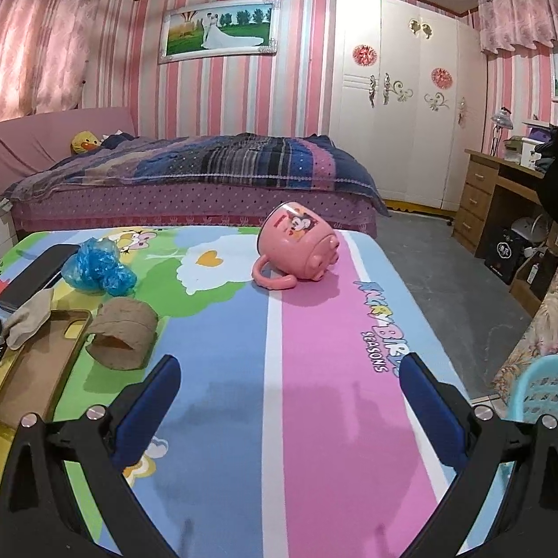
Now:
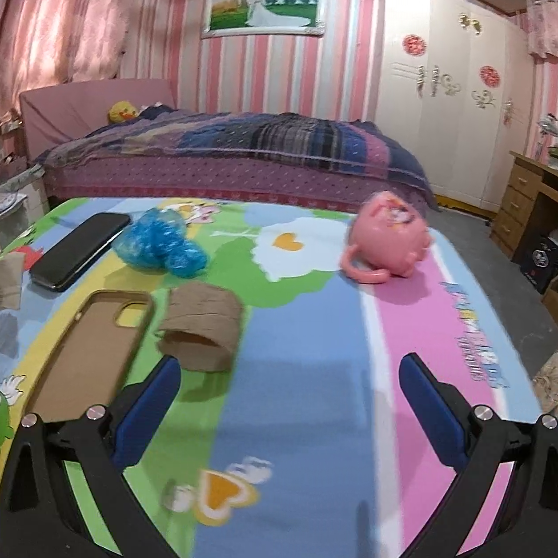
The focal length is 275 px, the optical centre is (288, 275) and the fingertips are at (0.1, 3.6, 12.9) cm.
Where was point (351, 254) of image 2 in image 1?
[261, 264]
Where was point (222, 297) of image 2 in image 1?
[137, 308]
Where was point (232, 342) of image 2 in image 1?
[142, 343]
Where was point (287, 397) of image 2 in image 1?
[186, 389]
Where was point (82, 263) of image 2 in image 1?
[40, 290]
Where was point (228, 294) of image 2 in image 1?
[142, 305]
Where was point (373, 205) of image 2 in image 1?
[277, 216]
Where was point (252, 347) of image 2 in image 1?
[162, 348]
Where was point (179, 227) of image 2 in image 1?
[113, 253]
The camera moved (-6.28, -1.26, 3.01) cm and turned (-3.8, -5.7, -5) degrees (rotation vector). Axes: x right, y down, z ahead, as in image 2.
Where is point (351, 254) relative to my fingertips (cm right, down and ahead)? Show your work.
In image 1: (261, 264)
Lens distortion: small
Without the rotation = (261, 264) rotated by (3.8, 5.7, 5) degrees = (290, 245)
Shift in x = 290 - 351 = -61 px
Pixels from centre = 290 - 288 = 2 px
Depth = (focal length * move right - pixels from centre * move ahead) / shift = (275 * (-6.28) - 2 * 3.01) / (-61) = (-1727 - 6.02) / (-61) = -1733.02 / (-61) = 28.4 cm
Right of the camera: about 6.7 cm
Down from the camera: about -2.3 cm
From the fingertips = (right, down, depth) - fingertips = (6.7, -2.3, 28.4) - (0.1, 3.6, 12.9) = (6.6, -5.9, 15.5) cm
Between the fingers? no
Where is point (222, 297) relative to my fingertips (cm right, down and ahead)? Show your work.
In image 1: (137, 308)
Lens distortion: too large to triangulate
Depth by eye: about 17.9 cm
Right of the camera = (x - centre x) * depth / focal length = (222 - 288) * 17.9 / 275 = -4.3 cm
Down from the camera = (y - centre y) * depth / focal length = (297 - 275) * 17.9 / 275 = 1.4 cm
From the fingertips = (right, down, depth) - fingertips = (-4.3, 1.4, 17.9) - (0.1, 3.6, 12.9) = (-4.4, -2.2, 5.0) cm
Between the fingers? no
